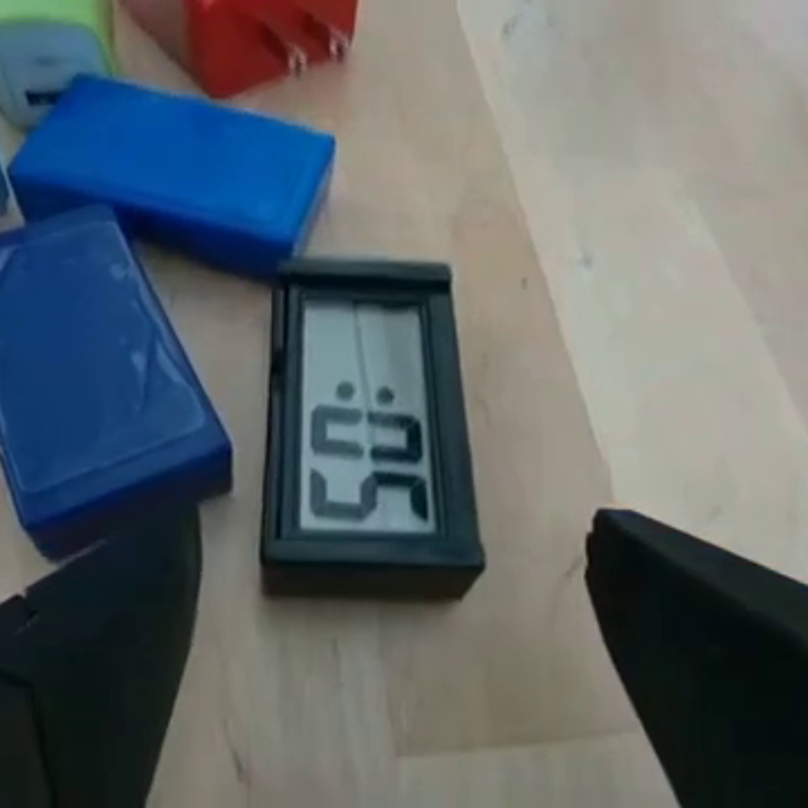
(1) How far away along the pointing direction is the black rectangular clock at (369, 501) from the gripper fingertips?
Solution: 1.0 cm
(2) Looking at the image, how far left or right of the fingertips is the red plug at (243, 43)?
[A] 3.0 cm left [B] 3.0 cm right
Solution: A
(3) How far in the gripper's pointing direction does the red plug at (243, 43) lie beyond the fingertips?
[A] 38.3 cm [B] 24.8 cm [C] 10.3 cm [D] 16.0 cm
Solution: C
(4) In the tool frame, what's the up-or-down component of the offset to the red plug at (243, 43) from the tool axis?
[A] 7.7 cm down [B] 7.7 cm up
Solution: B
